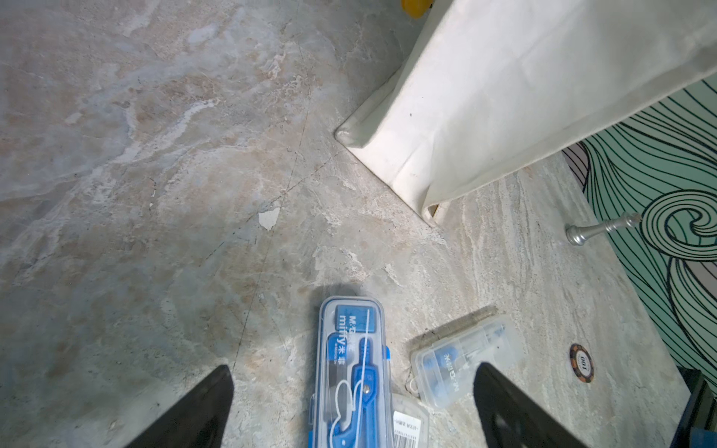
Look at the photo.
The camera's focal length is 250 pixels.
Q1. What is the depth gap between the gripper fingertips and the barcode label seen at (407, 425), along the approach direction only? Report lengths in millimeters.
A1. 41 mm

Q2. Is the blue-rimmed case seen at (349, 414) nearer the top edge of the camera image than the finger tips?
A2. no

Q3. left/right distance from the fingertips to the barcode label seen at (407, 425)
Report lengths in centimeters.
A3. 3.9 cm right

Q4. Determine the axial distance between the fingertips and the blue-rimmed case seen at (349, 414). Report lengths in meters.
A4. 0.032 m

